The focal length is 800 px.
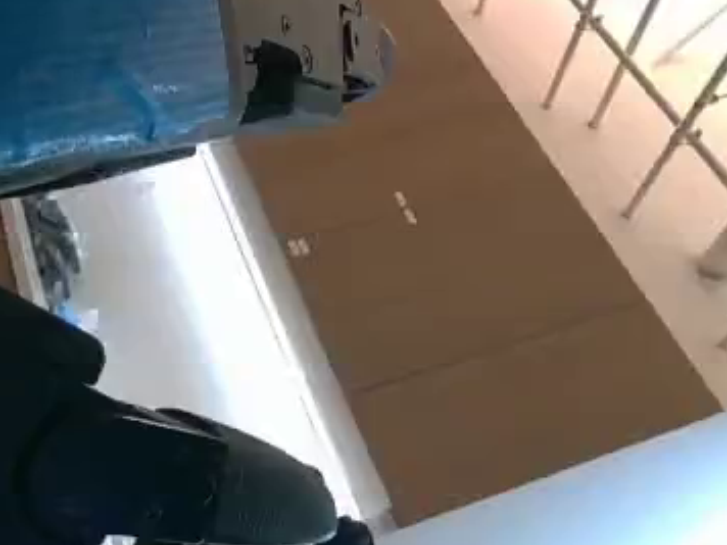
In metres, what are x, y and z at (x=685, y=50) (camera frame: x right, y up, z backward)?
(1.065, 0.744, -2.880)

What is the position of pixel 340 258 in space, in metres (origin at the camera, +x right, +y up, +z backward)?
(-0.065, 0.035, -2.057)

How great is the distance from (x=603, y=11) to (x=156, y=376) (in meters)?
2.03

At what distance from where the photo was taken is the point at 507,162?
226.0 cm

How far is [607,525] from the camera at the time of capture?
1067 millimetres

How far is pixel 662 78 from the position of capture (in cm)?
284.6

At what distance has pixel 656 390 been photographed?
6.271 feet

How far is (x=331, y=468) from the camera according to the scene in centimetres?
189.1

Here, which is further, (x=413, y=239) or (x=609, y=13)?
(x=609, y=13)

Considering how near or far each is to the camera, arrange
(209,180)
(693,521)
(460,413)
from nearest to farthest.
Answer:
(693,521)
(460,413)
(209,180)

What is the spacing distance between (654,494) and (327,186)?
1291 mm

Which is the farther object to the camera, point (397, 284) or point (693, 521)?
point (397, 284)

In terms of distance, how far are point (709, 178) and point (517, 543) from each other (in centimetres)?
202.5

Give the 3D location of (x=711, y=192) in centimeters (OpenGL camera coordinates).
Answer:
(108.6, 24.8, -270.7)

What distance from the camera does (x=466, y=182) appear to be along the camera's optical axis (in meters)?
2.21

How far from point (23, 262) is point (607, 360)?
4.994 ft

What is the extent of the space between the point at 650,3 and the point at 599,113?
39.4 centimetres

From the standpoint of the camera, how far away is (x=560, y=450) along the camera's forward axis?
1807 millimetres

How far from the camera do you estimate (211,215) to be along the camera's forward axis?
253.1cm

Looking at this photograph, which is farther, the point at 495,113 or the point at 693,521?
the point at 495,113

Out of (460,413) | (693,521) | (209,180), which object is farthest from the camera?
(209,180)

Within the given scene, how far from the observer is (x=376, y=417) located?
182.2 cm

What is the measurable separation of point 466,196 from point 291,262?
1.667 feet
